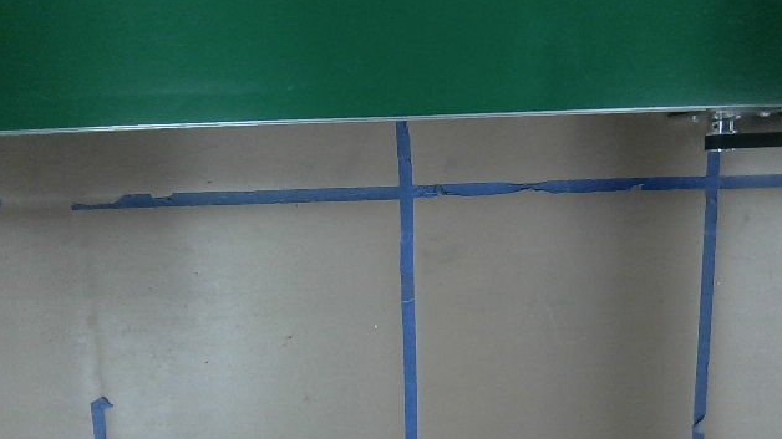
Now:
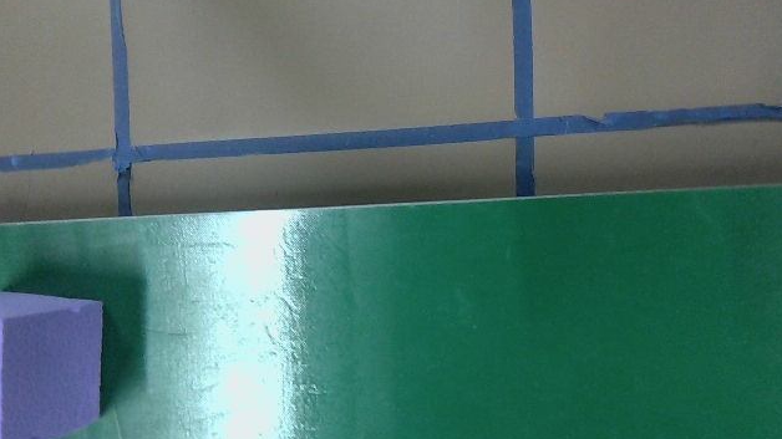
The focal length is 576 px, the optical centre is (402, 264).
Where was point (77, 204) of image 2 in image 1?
out of view
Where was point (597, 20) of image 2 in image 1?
out of view
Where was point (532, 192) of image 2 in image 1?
out of view
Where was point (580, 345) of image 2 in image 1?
out of view
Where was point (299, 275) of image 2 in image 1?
out of view
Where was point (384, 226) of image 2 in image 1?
out of view
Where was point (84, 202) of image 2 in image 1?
out of view
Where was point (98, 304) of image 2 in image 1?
out of view
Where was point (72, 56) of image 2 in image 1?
out of view
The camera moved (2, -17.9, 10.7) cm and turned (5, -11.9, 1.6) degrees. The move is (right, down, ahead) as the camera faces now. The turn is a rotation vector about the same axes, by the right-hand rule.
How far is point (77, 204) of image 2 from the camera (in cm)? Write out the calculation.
In image 1: out of view, so can't triangulate
Estimated depth: about 36.7 cm
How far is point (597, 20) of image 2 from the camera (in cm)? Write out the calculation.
In image 1: out of view, so can't triangulate
Estimated depth: about 30.9 cm
